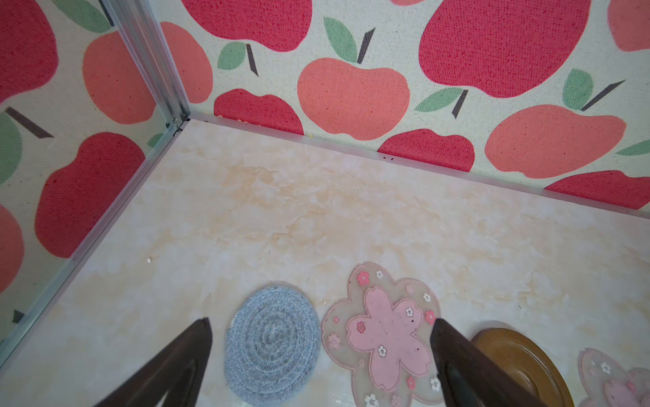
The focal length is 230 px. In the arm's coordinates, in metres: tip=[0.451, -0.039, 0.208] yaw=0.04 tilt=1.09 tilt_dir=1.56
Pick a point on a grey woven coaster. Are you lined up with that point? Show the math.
Grey woven coaster: at (274, 332)
Going straight down, the gripper lands at: (303, 357)
Offset right in the image ≈ -0.034 m
Offset up in the image ≈ 0.022 m
Image right, in the arm's axes = (cos(yaw), sin(yaw)) = (cos(0.04), sin(0.04)) = (0.999, 0.040)
Image up, in the arm's axes = (-sin(yaw), cos(yaw)) = (-0.040, 0.999)
Move = offset right * image right + offset up * image up = -0.034 * (0.999, 0.040) + 0.022 * (-0.040, 0.999) = (-0.035, 0.021) m
New position = tip + move = (0.451, -0.039) + (-0.035, 0.021) = (0.416, -0.018) m
Length of the move = sqrt((-0.035)^2 + 0.021^2) = 0.041 m
Lined up (within 0.02 m)? 0.041 >= 0.02, so no
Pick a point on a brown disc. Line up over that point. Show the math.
Brown disc: at (504, 345)
Going straight down, the gripper lands at: (303, 357)
Offset right in the image ≈ 0.237 m
Offset up in the image ≈ 0.009 m
Image right, in the arm's axes = (cos(yaw), sin(yaw)) = (cos(0.04), sin(0.04)) = (0.999, 0.040)
Image up, in the arm's axes = (-sin(yaw), cos(yaw)) = (-0.040, 0.999)
Move = offset right * image right + offset up * image up = 0.237 * (0.999, 0.040) + 0.009 * (-0.040, 0.999) = (0.236, 0.018) m
New position = tip + move = (0.451, -0.039) + (0.236, 0.018) = (0.687, -0.021) m
Length of the move = sqrt(0.236^2 + 0.018^2) = 0.237 m
Lined up already (within 0.02 m)? 0.237 >= 0.02, so no
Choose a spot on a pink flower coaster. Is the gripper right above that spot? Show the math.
Pink flower coaster: at (377, 325)
Going straight down, the gripper lands at: (303, 357)
Offset right in the image ≈ 0.088 m
Offset up in the image ≈ 0.029 m
Image right, in the arm's axes = (cos(yaw), sin(yaw)) = (cos(0.04), sin(0.04)) = (0.999, 0.040)
Image up, in the arm's axes = (-sin(yaw), cos(yaw)) = (-0.040, 0.999)
Move = offset right * image right + offset up * image up = 0.088 * (0.999, 0.040) + 0.029 * (-0.040, 0.999) = (0.087, 0.032) m
New position = tip + move = (0.451, -0.039) + (0.087, 0.032) = (0.538, -0.007) m
Length of the move = sqrt(0.087^2 + 0.032^2) = 0.093 m
Lined up (within 0.02 m)? 0.093 >= 0.02, so no
